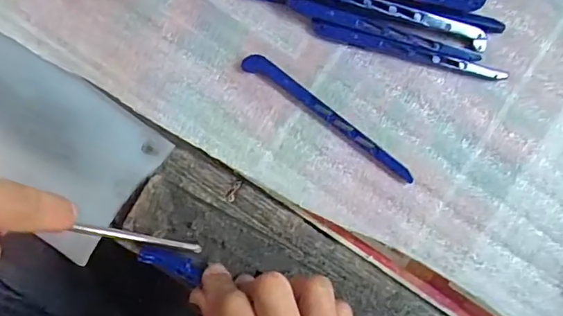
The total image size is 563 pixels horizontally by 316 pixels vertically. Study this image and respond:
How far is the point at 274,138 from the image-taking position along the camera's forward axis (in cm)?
31.0

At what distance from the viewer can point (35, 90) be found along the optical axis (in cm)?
30.2

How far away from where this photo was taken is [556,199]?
1.016 feet

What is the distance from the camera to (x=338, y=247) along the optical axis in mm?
312

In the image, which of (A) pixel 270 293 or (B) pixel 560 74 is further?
(B) pixel 560 74

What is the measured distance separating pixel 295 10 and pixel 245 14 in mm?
30

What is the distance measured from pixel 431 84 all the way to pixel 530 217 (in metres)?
0.100

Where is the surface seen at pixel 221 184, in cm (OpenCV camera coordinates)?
(-3.7, 1.6, 31.2)

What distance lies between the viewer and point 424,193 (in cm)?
31.1

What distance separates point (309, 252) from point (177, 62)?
139 millimetres

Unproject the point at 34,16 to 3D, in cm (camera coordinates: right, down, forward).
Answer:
(-14.7, -8.4, 30.5)

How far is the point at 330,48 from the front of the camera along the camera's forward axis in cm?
31.3

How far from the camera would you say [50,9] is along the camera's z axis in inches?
12.06

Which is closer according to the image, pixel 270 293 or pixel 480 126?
pixel 270 293

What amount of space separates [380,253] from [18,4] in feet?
0.864

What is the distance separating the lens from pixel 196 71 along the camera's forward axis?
0.307 m

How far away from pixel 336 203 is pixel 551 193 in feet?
0.428

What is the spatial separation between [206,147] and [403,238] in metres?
0.129

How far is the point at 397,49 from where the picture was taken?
0.310 meters

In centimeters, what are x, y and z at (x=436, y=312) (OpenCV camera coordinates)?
(9.4, 9.3, 31.0)

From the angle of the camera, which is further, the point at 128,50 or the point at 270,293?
the point at 128,50
